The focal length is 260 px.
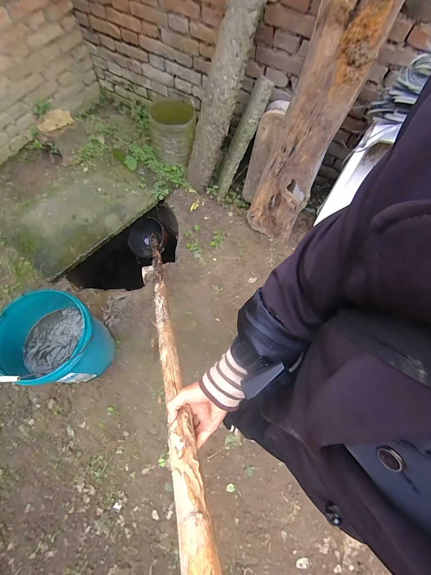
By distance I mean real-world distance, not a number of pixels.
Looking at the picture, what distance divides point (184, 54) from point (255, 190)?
27.30 inches

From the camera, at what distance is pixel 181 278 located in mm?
1285

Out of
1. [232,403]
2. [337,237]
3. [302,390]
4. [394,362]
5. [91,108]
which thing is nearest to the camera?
[394,362]

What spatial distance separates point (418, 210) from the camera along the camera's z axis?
127 mm

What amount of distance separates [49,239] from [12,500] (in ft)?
3.492

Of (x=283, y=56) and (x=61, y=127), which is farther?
(x=61, y=127)

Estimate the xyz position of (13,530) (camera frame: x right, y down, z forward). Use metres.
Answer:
(-0.674, 0.811, 0.852)

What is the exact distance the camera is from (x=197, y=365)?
1.097 m

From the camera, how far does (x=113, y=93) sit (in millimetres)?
1553

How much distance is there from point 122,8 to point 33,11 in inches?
15.04

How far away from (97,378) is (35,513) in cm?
45.5

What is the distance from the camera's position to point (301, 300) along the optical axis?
11.98 inches

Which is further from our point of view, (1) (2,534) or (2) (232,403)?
(1) (2,534)

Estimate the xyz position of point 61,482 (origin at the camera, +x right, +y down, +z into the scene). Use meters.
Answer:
(-0.558, 0.704, 0.922)

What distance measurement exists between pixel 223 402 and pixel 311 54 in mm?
1083

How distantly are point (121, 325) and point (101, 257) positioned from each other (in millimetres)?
947

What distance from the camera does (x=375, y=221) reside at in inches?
5.67

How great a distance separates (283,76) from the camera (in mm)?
1102

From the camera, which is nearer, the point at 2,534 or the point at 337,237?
the point at 337,237

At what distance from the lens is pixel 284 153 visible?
1.112m

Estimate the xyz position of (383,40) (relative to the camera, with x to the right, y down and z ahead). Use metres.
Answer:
(0.516, -0.757, 0.784)

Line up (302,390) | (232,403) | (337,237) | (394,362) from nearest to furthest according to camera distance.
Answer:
1. (394,362)
2. (337,237)
3. (302,390)
4. (232,403)

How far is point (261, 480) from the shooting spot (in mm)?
932
